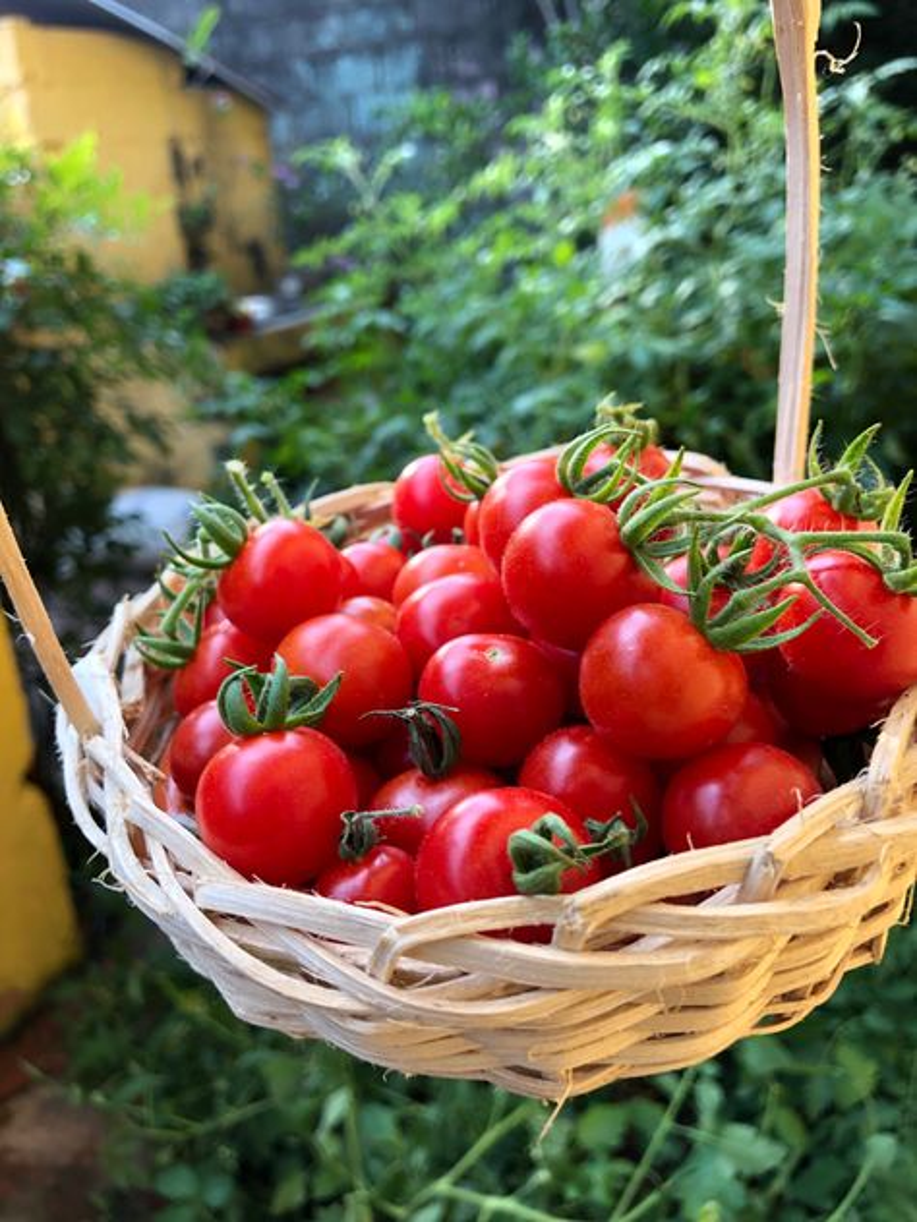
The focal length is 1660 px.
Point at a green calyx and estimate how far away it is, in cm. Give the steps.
Position in the image: (271, 700)
Endpoints: (217, 704), (335, 693)
Span in the image = √((335 - 217)² + (704 - 693)²) = 119 px
True span ≈ 2.1 cm
Distance = focal length × true span / span in the image = 1660 × 2.1 / 119 = 29.3 cm
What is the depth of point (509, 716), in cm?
30.6
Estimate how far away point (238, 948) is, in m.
0.27
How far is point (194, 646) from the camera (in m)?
0.34
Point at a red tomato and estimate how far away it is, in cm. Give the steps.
Position in the image: (484, 847)
Endpoints: (416, 871), (581, 820)
Span in the image = √((581 - 416)² + (871 - 820)²) = 173 px
True span ≈ 2.8 cm
Distance = focal length × true span / span in the image = 1660 × 2.8 / 173 = 26.9 cm
